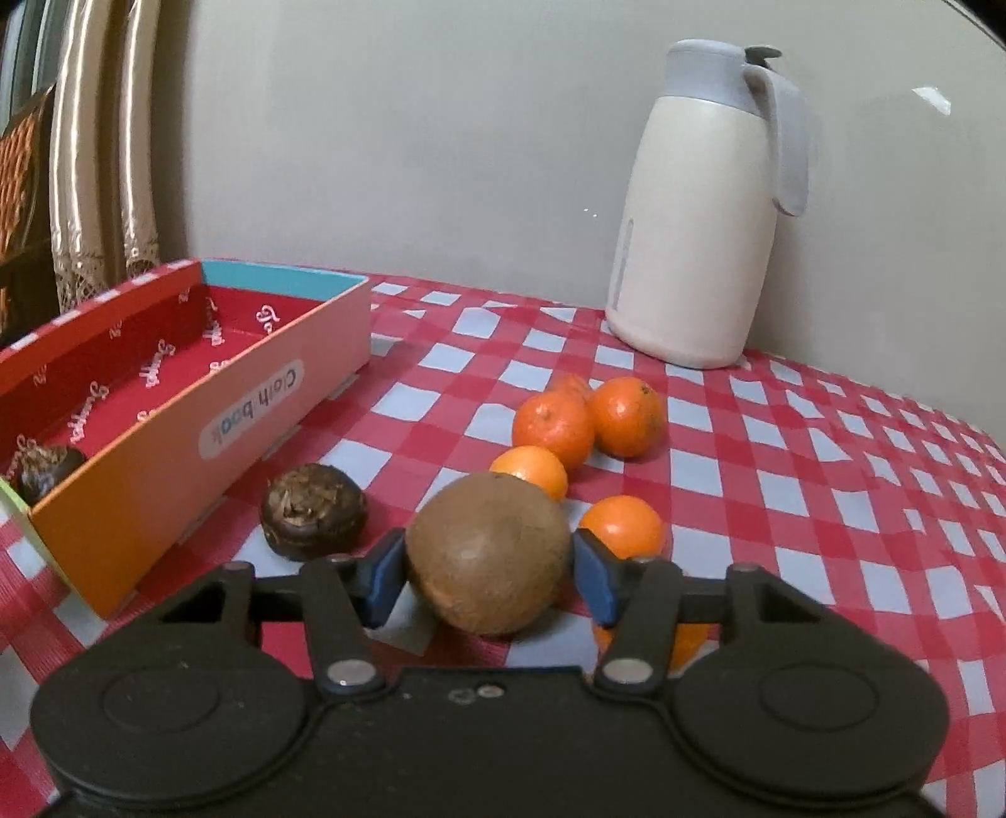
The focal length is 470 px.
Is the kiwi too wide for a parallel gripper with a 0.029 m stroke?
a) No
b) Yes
b) Yes

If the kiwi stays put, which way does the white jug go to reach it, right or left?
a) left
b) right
a) left

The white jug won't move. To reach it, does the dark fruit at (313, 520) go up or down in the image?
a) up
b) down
a) up

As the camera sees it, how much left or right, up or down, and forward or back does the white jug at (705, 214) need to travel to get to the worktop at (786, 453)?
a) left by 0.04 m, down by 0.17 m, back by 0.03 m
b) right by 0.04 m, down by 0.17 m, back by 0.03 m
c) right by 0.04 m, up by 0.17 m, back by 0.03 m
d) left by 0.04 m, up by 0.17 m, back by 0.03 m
b) right by 0.04 m, down by 0.17 m, back by 0.03 m

